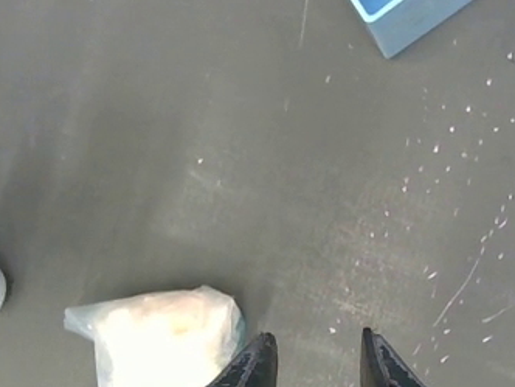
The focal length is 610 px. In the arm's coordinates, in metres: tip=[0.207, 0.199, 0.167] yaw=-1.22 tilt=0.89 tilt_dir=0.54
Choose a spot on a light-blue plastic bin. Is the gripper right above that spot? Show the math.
Light-blue plastic bin: pixel (404, 0)
Where the gripper would land: (393, 304)
Gap right in the image: about 0.012 m
Gap up in the image: about 0.118 m
Image right, in the arm's axes = (cos(yaw), sin(yaw)) = (cos(-1.22), sin(-1.22)) = (0.344, -0.939)
Image up, in the arm's axes = (-sin(yaw), cos(yaw)) = (0.939, 0.344)
Move = gap right * image right + gap up * image up = 0.012 * (0.344, -0.939) + 0.118 * (0.939, 0.344) = (0.115, 0.029) m
Target = tip + move = (0.207, 0.199) + (0.115, 0.029) = (0.322, 0.228) m
Length of the move = sqrt(0.115^2 + 0.029^2) = 0.119 m
Lined up (within 0.02 m)? 0.119 >= 0.02, so no
